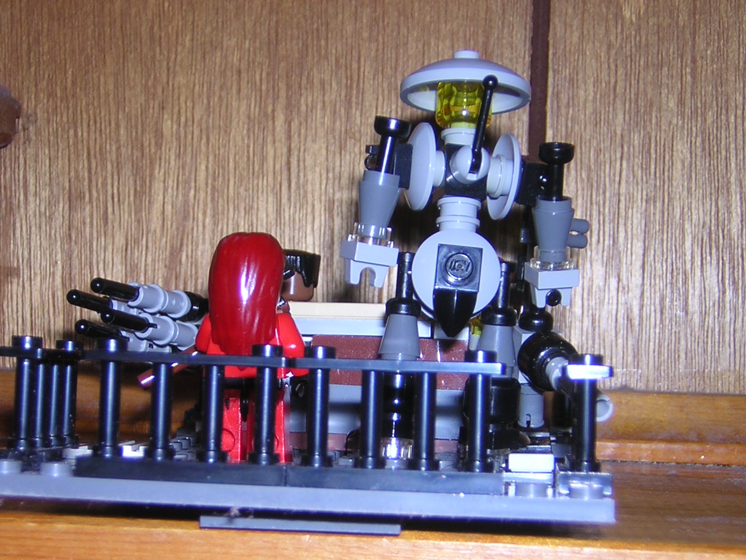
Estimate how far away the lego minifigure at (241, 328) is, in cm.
30.3
